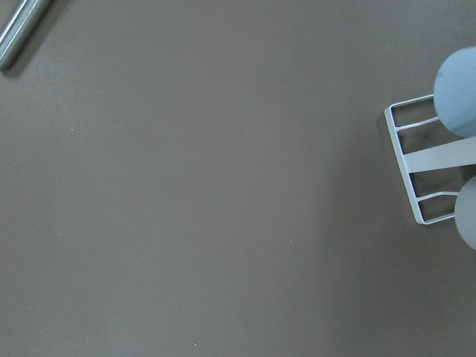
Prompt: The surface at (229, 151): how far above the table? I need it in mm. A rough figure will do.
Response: The surface at (229, 151) is 0 millimeters above the table.

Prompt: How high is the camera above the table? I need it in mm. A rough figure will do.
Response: The camera is 387 millimeters above the table.

